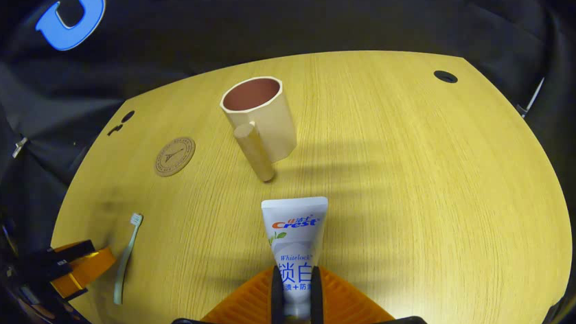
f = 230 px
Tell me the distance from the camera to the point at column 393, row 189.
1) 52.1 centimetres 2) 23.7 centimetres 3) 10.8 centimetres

2)

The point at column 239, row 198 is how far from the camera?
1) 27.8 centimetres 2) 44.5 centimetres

1)

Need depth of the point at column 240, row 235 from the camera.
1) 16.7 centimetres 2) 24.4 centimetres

2)

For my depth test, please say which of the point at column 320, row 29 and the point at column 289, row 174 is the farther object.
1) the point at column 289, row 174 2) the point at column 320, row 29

2)

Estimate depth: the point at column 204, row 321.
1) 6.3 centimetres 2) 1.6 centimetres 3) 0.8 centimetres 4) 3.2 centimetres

1)

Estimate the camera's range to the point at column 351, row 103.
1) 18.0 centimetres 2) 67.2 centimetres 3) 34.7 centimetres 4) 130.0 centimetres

3)

